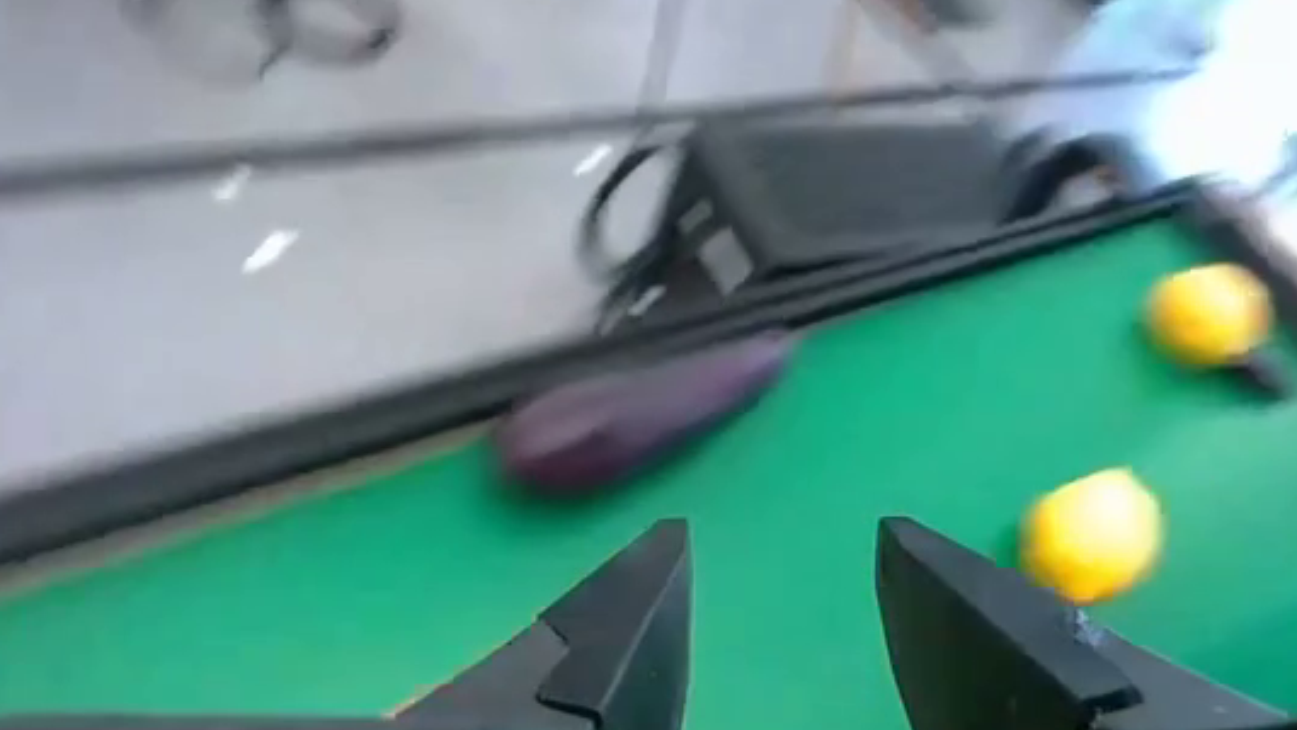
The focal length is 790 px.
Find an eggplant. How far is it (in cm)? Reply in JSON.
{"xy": [616, 420], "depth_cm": 30.1}
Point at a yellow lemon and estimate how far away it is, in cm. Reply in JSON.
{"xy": [1096, 522], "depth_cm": 34.8}
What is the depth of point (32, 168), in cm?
130.3
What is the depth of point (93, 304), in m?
1.203
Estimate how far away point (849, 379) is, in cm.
41.1
